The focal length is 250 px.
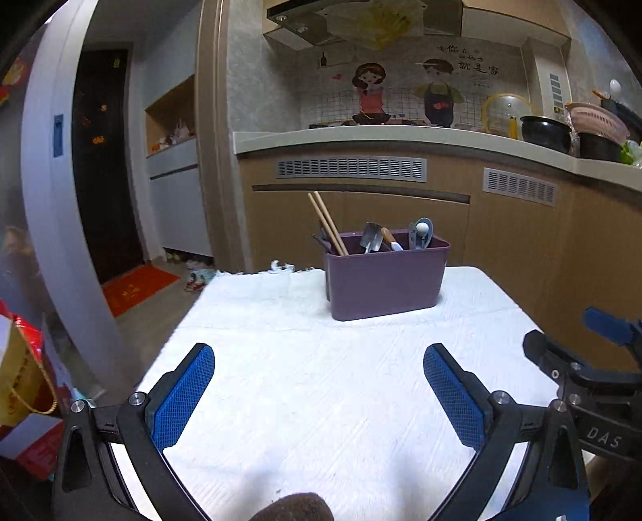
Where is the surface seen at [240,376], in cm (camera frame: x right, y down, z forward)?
(-9.6, 13.7, 26.2)

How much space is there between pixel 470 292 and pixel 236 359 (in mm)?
409

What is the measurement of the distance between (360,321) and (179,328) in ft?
0.942

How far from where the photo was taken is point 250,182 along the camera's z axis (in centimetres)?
106.4

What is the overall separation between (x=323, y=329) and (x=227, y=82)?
3.641ft

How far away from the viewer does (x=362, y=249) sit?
1.287 ft

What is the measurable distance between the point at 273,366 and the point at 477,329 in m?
0.295

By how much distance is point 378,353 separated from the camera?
0.957 ft

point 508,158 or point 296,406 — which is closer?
point 296,406

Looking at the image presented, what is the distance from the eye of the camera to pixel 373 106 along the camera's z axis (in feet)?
3.928

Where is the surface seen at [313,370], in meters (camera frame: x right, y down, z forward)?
(-0.009, 0.129, 0.272)

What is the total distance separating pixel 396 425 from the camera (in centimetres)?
19.4

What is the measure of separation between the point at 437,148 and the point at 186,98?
6.143ft

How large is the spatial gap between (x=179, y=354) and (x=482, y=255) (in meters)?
0.892

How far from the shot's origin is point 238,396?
234mm

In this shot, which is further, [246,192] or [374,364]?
[246,192]

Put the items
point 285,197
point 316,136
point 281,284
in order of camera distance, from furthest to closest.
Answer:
point 285,197 → point 316,136 → point 281,284

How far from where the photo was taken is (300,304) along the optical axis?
1.309ft

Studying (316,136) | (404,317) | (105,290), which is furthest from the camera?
(105,290)

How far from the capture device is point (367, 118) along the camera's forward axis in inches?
48.95

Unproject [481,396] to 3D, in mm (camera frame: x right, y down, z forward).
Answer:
(55, 45, 62)

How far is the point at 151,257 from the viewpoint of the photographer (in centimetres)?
194.5

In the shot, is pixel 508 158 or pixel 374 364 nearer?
pixel 374 364
